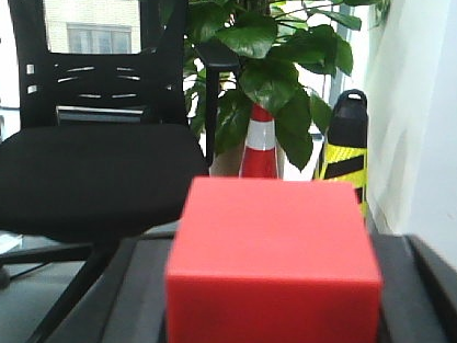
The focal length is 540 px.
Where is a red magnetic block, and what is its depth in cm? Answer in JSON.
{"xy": [274, 279], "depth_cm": 7.4}
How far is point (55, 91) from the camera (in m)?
1.444
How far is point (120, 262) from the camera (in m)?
0.092
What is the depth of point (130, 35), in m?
1.523
